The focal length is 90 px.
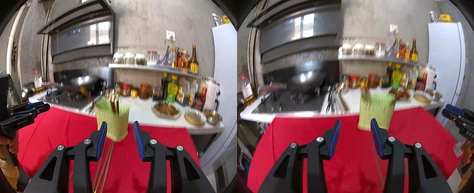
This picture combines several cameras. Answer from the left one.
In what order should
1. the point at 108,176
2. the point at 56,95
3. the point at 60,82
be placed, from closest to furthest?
the point at 108,176 < the point at 56,95 < the point at 60,82

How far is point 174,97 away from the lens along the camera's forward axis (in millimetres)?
719

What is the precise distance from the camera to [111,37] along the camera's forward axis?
66.4 cm

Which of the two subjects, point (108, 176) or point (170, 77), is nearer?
point (108, 176)

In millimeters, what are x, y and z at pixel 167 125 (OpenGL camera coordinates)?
(277, -135, -463)

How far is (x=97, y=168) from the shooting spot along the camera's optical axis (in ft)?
0.804

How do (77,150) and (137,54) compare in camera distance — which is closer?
(77,150)

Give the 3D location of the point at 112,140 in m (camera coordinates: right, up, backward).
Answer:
(-0.033, -0.167, -0.373)

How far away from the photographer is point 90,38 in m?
0.697

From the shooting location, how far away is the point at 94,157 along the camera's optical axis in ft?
0.201

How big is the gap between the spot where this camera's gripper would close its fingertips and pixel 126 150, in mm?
249

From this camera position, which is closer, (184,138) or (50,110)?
(184,138)

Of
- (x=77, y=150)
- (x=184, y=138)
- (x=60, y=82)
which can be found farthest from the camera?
(x=60, y=82)

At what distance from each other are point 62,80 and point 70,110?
0.716 metres

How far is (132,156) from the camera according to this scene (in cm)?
29.6

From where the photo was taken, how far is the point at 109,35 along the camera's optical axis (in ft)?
2.151

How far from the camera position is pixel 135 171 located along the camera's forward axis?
0.236m

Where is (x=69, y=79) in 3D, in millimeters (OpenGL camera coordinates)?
(-624, 276, -1003)

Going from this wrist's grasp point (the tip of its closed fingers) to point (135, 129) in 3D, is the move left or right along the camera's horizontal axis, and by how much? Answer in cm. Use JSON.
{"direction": "right", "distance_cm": 1.8}

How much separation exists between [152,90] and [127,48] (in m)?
0.449

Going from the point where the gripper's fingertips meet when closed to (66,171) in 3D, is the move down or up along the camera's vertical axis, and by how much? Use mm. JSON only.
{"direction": "down", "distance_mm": 19}

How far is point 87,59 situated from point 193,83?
107.2cm

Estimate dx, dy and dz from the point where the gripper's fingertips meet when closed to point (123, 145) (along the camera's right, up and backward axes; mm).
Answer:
(13, -143, -221)

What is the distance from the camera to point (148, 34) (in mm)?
619

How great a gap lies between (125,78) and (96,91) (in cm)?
32.7

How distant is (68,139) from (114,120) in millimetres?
246

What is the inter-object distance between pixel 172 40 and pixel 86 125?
36.97 inches
